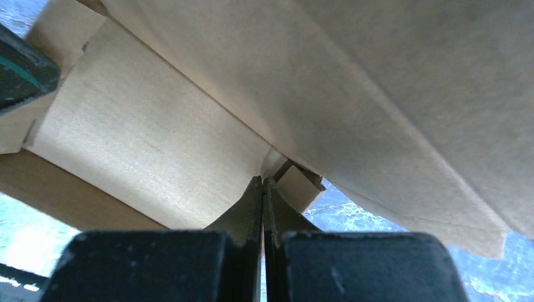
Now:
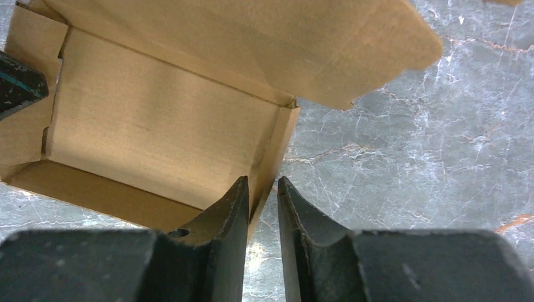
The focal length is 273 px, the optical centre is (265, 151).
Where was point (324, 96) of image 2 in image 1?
[360, 187]
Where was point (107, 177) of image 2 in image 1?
[108, 192]
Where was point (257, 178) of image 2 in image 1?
hidden
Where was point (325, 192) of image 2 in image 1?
hidden
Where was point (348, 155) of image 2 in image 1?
[345, 212]
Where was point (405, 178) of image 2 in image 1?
hidden
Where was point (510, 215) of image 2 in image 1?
hidden
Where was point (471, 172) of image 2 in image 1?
hidden
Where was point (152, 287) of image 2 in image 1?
on the gripper
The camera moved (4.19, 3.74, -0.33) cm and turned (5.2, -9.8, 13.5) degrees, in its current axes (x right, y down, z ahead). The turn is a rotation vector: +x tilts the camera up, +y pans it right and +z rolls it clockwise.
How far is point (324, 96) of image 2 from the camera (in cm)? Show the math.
In image 1: (360, 187)
Lens distortion: small
Without the rotation = (360, 187) rotated by (-5.2, 9.8, -13.5) degrees = (427, 185)
Disparity in x = 427 - 324 = 103 px
Pixels from centre = 427 - 265 = 162 px
Depth = (focal length * move right - pixels from centre * move ahead) / disparity = (273 * 4.19 - 162 * (-0.33)) / 103 = (1143.87 - (-53.46)) / 103 = 1197.33 / 103 = 11.6 cm
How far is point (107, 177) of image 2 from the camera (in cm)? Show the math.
In image 1: (108, 192)
Lens distortion: small
Without the rotation = (108, 192) rotated by (-5.2, 9.8, -13.5) degrees = (178, 242)
Disparity in x = 178 - 107 = 71 px
Pixels from centre = 178 - 265 = -87 px
Depth = (focal length * move right - pixels from centre * move ahead) / disparity = (273 * 4.19 - (-87) * (-0.33)) / 71 = (1143.87 - 28.71) / 71 = 1115.16 / 71 = 15.7 cm
